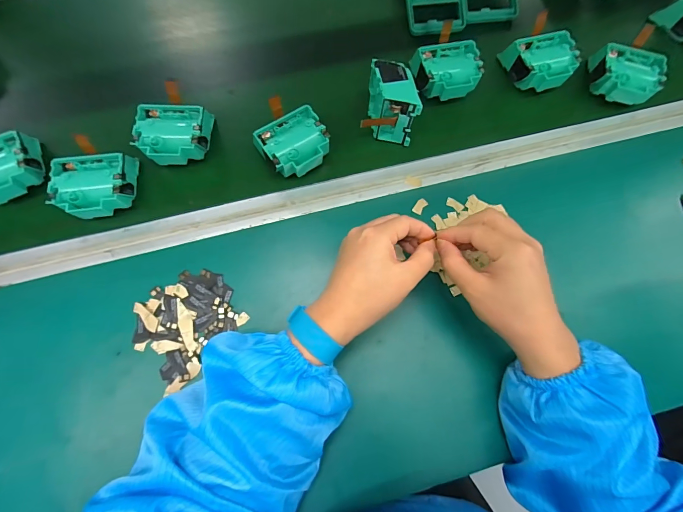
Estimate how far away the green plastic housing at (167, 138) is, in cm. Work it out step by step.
Edges: (131, 133), (211, 133)
Physical span: about 9.6 cm
Span in the image = 211 - 131 = 80 px
Focal length: about 340 px
Depth = focal length * physical span / span in the image = 340 * 9.6 / 80 = 40.8 cm
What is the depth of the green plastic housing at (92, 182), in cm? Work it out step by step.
Edges: (46, 190), (137, 182)
Physical span: about 10.3 cm
Span in the image = sqrt((137 - 46)^2 + (190 - 182)^2) = 91 px
Depth = focal length * physical span / span in the image = 340 * 10.3 / 91 = 38.5 cm
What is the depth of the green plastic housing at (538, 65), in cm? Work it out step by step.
Edges: (507, 72), (579, 51)
Physical span: about 9.8 cm
Span in the image = sqrt((579 - 507)^2 + (72 - 51)^2) = 75 px
Depth = focal length * physical span / span in the image = 340 * 9.8 / 75 = 44.4 cm
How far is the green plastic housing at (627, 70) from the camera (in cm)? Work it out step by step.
Edges: (587, 70), (667, 70)
Physical span: about 10.2 cm
Span in the image = 667 - 587 = 80 px
Depth = focal length * physical span / span in the image = 340 * 10.2 / 80 = 43.3 cm
